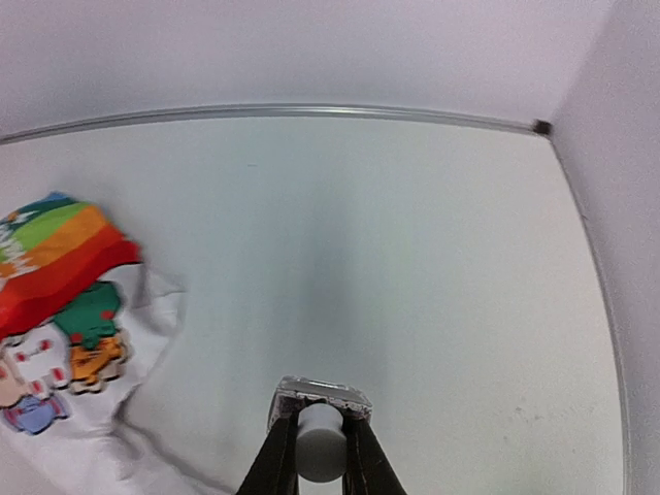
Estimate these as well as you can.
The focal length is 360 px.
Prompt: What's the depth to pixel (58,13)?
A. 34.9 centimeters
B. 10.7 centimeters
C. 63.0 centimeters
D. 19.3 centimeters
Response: A. 34.9 centimeters

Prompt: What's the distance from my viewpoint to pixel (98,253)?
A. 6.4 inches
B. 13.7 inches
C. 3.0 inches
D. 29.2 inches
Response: B. 13.7 inches

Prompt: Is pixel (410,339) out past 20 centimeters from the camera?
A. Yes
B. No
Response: A. Yes

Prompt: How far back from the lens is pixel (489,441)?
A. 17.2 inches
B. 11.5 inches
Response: B. 11.5 inches

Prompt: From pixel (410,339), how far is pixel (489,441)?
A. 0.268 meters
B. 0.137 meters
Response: B. 0.137 meters

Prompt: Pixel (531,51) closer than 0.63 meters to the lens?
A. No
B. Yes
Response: B. Yes

